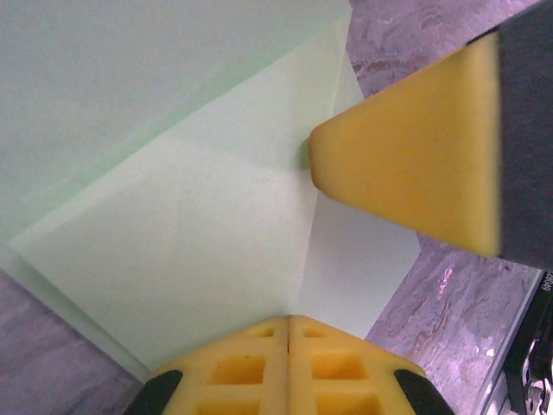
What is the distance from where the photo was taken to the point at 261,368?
7.1 centimetres

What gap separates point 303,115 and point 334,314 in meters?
0.063

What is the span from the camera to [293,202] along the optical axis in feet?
0.308

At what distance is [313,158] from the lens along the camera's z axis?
3.11 inches

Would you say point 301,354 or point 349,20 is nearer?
point 301,354

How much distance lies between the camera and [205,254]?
0.078m

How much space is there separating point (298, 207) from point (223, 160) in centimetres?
2.7

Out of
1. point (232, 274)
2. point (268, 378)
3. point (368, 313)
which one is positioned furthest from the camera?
point (368, 313)

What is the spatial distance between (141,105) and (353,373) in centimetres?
6.9

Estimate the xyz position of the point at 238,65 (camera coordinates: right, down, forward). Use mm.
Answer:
(-10, -33, 79)

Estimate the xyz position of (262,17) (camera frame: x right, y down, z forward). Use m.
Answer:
(-0.005, -0.046, 0.082)

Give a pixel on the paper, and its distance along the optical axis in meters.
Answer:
(200, 226), 0.076 meters

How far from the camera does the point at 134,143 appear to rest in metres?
0.066

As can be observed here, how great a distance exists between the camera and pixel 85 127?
0.198 ft

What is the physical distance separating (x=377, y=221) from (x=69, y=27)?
0.327 ft

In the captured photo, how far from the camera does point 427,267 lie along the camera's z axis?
0.146 metres

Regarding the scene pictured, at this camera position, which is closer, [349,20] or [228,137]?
[228,137]

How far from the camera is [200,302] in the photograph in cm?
7.8
